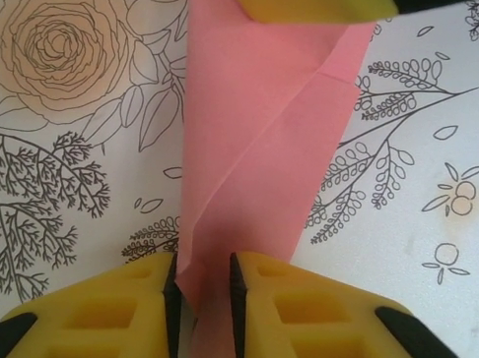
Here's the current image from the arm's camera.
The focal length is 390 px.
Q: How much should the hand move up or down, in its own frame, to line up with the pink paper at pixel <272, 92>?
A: 1.6 in up
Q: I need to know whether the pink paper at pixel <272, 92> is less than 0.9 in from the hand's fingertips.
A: no
